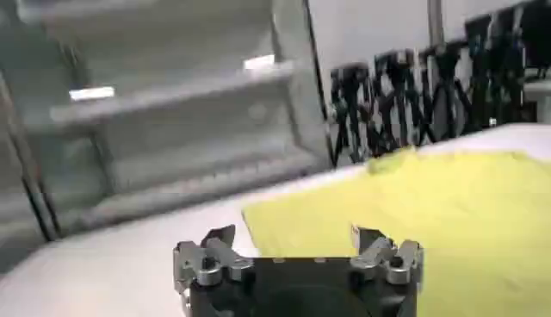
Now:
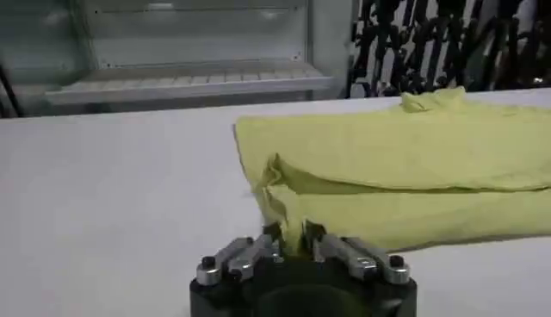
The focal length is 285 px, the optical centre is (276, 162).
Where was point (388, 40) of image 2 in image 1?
[358, 115]
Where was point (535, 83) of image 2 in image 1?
[489, 123]
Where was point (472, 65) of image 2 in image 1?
[436, 119]
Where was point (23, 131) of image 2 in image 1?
[82, 245]
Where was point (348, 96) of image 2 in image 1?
[334, 167]
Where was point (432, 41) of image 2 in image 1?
[396, 107]
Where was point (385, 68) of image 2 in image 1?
[361, 138]
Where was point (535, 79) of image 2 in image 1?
[491, 120]
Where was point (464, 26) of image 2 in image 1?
[419, 90]
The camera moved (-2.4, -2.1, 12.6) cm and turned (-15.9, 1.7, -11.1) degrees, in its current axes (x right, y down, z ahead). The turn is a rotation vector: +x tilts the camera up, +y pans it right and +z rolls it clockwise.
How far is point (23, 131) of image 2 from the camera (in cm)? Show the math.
Match in image 1: (82, 245)
Lens distortion: small
Corrected for the turn = (82, 245) rotated by (15.9, -1.7, 11.1) degrees = (69, 126)
Shift in x = 69 − 23 = 46 px
Pixels from centre = 69 − 276 = -207 px
Depth = (focal length × move right − pixels from centre × move ahead) / shift = (285 × (-2.4) − (-207) × 12.6) / 46 = (-684 − (-2608.2)) / 46 = 1924.2 / 46 = 41.8 cm
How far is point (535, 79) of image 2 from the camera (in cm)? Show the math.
Match in image 1: (491, 120)
Lens distortion: small
Corrected for the turn = (491, 120) rotated by (15.9, -1.7, 11.1) degrees = (503, 81)
Shift in x = 503 − 535 = -32 px
Pixels from centre = 503 − 276 = 227 px
Depth = (focal length × move right − pixels from centre × move ahead) / shift = (285 × (-2.4) − 227 × 12.6) / (-32) = (-684 − 2860.2) / (-32) = -3544.2 / (-32) = 110.8 cm
